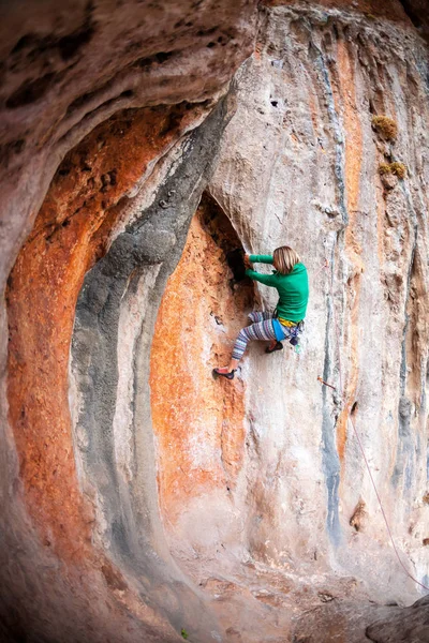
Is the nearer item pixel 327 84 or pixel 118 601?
pixel 118 601

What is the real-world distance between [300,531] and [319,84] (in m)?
5.47

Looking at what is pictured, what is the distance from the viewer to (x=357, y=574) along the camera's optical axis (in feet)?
23.7

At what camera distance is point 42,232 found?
4.20m

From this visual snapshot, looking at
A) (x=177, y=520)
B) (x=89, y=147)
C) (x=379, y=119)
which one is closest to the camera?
(x=89, y=147)

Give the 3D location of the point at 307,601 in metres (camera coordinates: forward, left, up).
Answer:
(5.94, -0.95, -2.86)

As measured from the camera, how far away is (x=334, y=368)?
25.1ft

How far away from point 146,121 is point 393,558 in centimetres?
658

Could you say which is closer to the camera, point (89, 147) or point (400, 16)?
point (89, 147)

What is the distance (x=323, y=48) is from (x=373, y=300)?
3.40m

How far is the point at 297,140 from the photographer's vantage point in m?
7.04

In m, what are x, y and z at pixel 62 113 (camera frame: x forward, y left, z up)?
(3.16, 0.82, 1.13)

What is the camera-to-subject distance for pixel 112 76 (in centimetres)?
341

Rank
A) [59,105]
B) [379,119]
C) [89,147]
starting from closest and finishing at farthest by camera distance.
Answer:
[59,105] → [89,147] → [379,119]

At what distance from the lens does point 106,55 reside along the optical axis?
3092 millimetres

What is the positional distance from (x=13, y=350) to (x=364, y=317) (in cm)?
545

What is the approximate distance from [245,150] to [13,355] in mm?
3755

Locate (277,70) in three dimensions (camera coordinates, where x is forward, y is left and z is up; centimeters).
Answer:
(693, -75, 299)

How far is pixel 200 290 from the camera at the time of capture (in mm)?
6676

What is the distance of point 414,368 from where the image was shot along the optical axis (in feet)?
30.1

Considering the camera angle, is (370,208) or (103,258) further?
(370,208)

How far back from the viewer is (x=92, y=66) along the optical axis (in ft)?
10.1

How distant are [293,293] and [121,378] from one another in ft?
6.96
